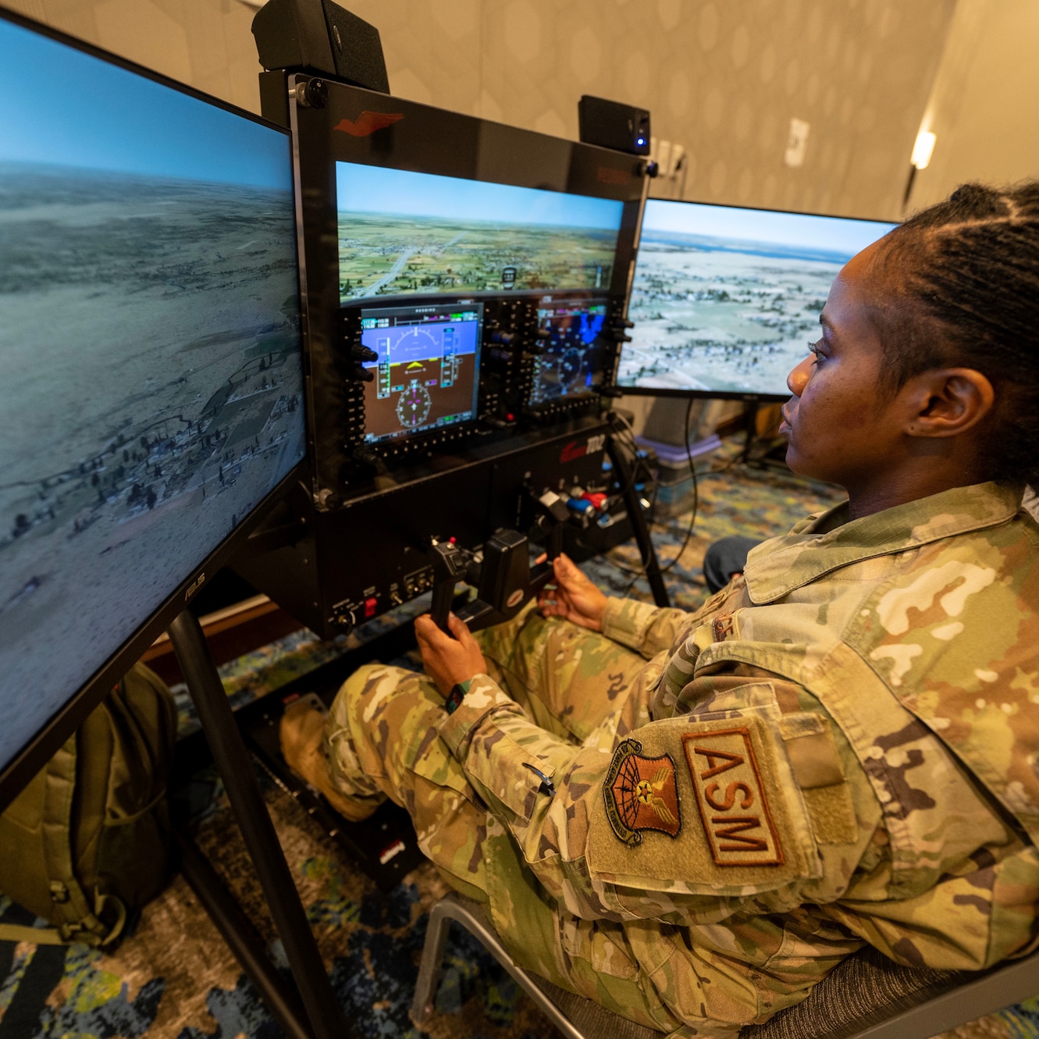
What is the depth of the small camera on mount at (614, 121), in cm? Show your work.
Endpoints: (578, 116), (650, 134)
True span ≈ 16.7 cm
Span in pixels = sqrt((650 - 578)^2 + (134 - 116)^2) = 74 px
Focal length ≈ 590 px
Distance = focal length * true span / span in pixels = 590 * 16.7 / 74 = 133.1 cm
